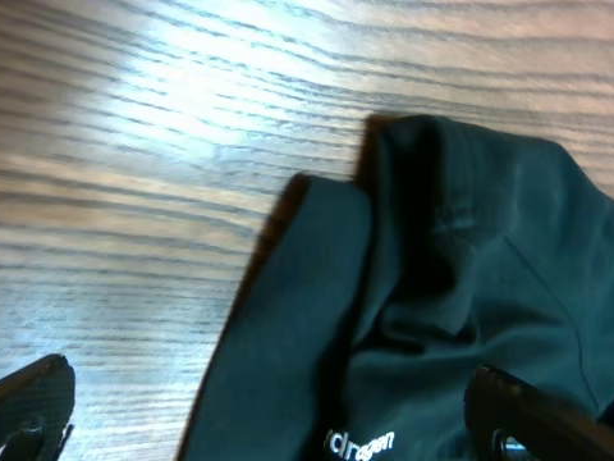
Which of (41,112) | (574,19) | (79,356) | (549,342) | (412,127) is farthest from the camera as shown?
(549,342)

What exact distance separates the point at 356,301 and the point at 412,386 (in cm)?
4.5

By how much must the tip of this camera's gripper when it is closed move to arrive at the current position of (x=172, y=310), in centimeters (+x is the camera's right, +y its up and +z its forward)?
(-3.9, 0.5, 5.0)

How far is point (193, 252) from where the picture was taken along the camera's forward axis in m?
0.14

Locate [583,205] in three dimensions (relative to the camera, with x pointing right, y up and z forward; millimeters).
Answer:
(127, 12, 201)

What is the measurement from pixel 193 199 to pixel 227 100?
33 mm

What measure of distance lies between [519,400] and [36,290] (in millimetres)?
130

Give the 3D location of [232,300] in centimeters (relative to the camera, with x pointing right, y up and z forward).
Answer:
(-2.8, -2.6, 15.4)

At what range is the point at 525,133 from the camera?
0.631ft

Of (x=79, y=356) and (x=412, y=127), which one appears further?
(x=412, y=127)

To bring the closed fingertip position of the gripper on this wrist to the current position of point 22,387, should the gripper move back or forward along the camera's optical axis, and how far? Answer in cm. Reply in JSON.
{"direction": "back", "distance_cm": 2.3}

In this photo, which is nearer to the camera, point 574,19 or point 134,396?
point 134,396

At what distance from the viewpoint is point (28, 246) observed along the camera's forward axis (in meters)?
0.12

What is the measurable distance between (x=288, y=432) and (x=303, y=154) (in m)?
0.12

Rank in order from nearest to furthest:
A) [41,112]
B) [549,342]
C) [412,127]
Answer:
[41,112] → [412,127] → [549,342]

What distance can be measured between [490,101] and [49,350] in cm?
19.1

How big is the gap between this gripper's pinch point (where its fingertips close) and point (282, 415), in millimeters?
96

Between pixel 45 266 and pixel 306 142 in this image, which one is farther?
pixel 306 142

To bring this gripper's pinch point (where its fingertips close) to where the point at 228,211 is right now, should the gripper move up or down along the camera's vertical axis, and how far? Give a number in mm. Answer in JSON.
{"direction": "up", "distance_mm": 40}

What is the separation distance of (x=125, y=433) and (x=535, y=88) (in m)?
0.22

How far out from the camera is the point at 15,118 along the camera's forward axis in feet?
0.34

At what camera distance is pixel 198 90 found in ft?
0.41

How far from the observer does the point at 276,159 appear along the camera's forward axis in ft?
0.47

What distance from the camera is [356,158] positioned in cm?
15.7

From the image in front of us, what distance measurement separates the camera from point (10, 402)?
6.9 cm

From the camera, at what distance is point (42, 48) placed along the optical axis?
10.3cm

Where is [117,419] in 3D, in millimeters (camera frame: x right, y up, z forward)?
(-71, -71, 149)
